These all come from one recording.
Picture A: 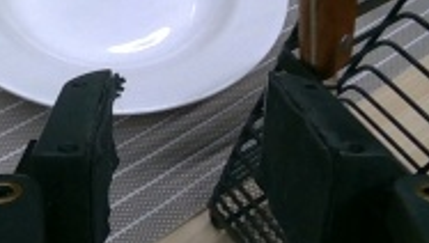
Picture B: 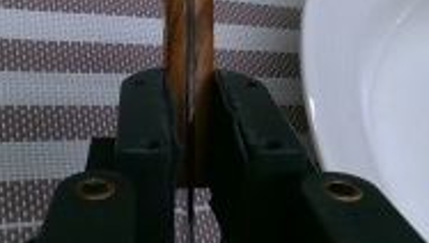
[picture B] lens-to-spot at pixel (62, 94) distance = 14.8 centimetres
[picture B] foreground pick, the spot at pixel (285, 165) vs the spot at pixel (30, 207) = the spot at pixel (285, 165)
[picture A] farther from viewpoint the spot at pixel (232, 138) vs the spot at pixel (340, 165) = the spot at pixel (232, 138)
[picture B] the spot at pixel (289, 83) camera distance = 19.4 centimetres
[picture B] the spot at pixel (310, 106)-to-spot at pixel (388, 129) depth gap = 5.3 centimetres
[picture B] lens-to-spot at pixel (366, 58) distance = 19.1 centimetres
